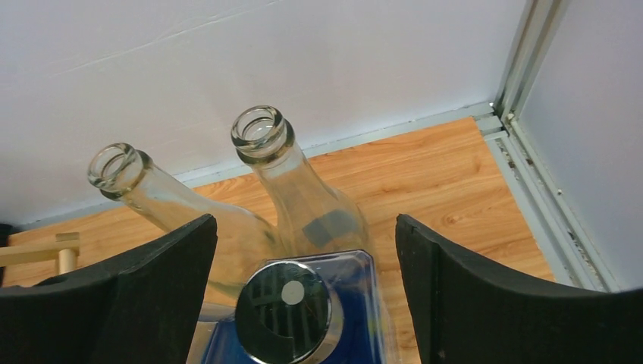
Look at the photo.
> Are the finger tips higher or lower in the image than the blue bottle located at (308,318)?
higher
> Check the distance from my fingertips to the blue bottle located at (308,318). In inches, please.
1.8 in
